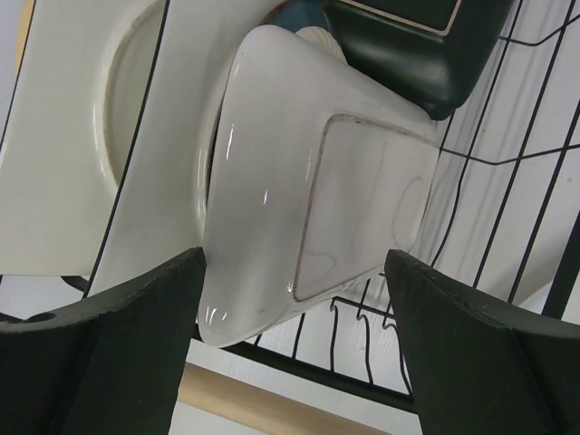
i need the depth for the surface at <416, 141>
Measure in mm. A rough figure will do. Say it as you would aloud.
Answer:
two hundred sixty millimetres
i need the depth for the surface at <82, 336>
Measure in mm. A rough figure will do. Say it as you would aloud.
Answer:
sixty-six millimetres
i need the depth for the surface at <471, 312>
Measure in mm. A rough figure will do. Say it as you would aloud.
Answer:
eighty-three millimetres
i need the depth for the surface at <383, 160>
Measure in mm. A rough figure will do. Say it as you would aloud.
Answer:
two hundred seventeen millimetres
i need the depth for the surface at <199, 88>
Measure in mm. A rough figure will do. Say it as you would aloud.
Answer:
one hundred seventy-six millimetres
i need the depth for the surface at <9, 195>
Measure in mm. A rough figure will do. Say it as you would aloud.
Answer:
one hundred seventy-three millimetres
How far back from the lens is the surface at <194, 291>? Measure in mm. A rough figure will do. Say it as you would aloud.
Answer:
one hundred thirty-four millimetres
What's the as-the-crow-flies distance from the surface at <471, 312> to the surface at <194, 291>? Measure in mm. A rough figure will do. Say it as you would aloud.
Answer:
ninety-five millimetres
